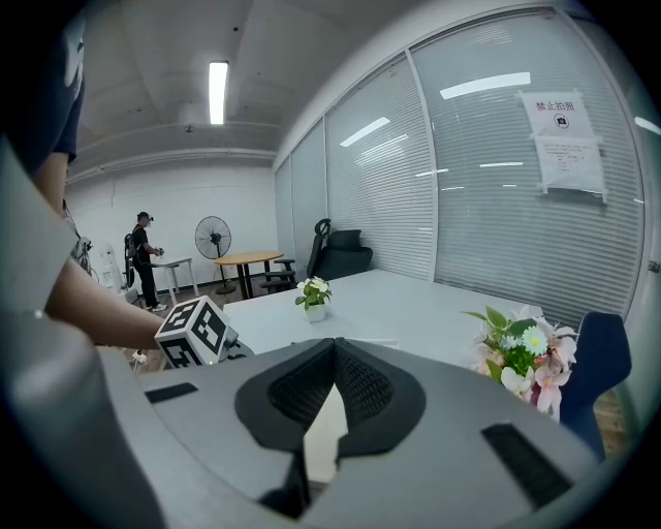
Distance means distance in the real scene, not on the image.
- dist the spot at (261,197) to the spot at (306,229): 1.92 meters.
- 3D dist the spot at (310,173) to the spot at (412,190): 1.42 meters.
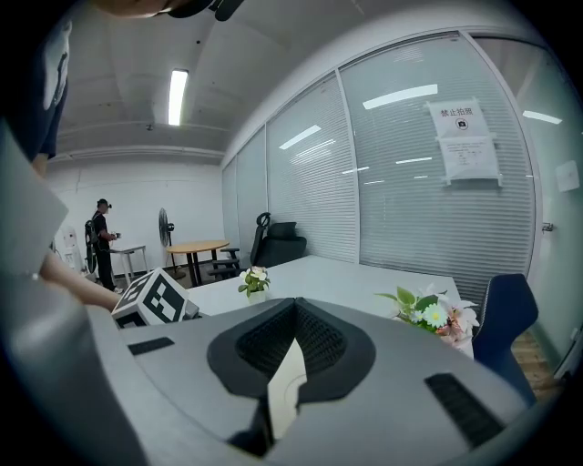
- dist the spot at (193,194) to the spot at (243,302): 3.43 meters.
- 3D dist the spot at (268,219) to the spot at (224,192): 2.21 meters.
